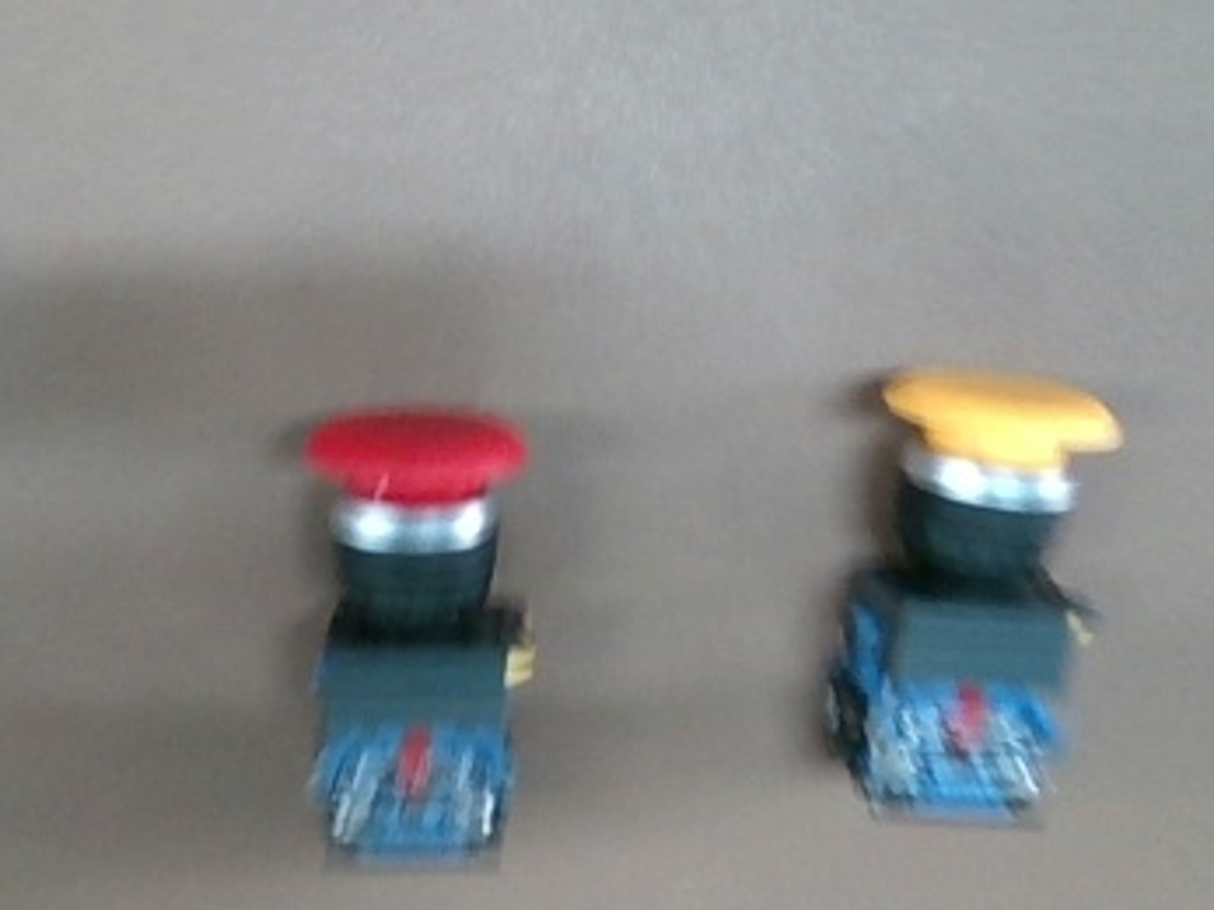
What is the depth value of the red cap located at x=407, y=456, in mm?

It's roughly 230 mm from the lens.

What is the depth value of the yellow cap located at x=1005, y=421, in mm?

It's roughly 228 mm from the lens.

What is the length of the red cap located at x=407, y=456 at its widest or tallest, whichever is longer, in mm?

Looks like 37 mm.

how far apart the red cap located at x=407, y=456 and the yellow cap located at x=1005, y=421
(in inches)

About 4.0 in, straight-line.

